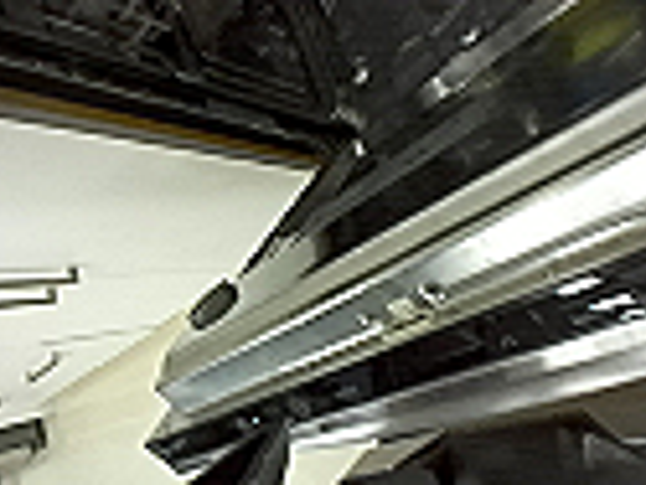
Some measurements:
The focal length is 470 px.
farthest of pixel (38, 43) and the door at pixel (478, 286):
pixel (38, 43)
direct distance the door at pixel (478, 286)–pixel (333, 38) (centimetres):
78
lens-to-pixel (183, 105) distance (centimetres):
65
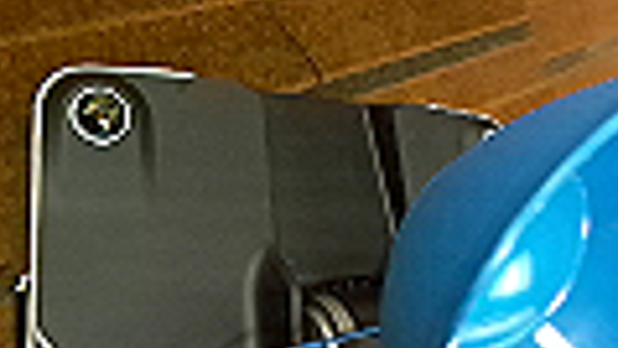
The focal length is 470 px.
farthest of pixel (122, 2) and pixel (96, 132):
pixel (122, 2)
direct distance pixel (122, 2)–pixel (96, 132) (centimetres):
42
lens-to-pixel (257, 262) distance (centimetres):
48
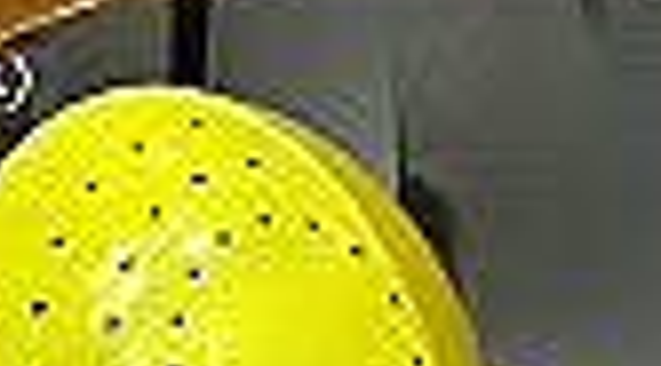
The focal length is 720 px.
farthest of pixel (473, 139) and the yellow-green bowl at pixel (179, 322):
pixel (473, 139)
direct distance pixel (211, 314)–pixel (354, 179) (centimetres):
6
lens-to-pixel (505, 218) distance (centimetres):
43
